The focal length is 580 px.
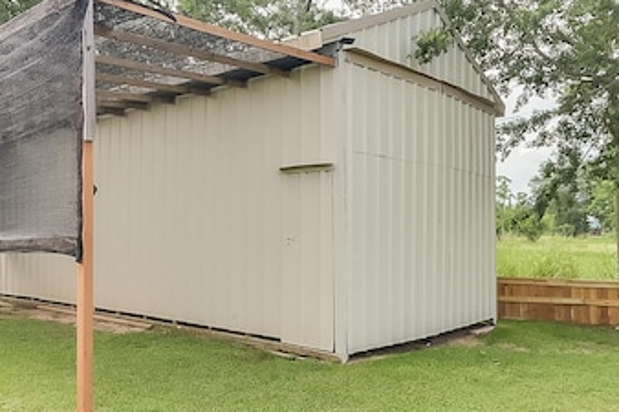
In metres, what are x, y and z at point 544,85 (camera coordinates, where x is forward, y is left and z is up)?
(8.07, -2.89, 1.51)

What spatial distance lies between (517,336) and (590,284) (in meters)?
1.33

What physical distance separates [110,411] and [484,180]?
5.16 m

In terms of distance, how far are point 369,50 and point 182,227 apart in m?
2.59

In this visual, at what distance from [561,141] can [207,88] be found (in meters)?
5.41

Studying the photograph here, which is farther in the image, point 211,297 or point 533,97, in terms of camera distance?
point 533,97

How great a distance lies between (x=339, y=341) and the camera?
486 cm

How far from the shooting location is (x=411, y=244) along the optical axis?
226 inches

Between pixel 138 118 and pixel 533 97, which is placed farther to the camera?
pixel 533 97

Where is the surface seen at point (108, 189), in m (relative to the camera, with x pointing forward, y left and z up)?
(6.90, 2.49, 0.21)

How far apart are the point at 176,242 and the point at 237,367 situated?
2.02m

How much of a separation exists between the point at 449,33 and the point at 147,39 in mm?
3304

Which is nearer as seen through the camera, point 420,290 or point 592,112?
point 420,290

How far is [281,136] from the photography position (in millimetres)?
5425

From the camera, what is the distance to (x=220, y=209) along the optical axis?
5.82 meters

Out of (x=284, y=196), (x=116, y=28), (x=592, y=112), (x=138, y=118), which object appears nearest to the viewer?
(x=116, y=28)

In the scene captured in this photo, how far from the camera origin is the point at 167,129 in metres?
6.32

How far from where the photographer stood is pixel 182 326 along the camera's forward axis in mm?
6074

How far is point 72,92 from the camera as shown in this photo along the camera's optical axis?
3.10m

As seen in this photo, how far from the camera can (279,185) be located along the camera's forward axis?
5404 millimetres

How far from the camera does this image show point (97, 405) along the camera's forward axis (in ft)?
11.3

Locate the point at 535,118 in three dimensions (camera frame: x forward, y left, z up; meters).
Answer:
(8.90, -3.08, 1.22)

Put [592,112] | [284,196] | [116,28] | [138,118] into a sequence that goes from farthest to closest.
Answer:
[592,112], [138,118], [284,196], [116,28]
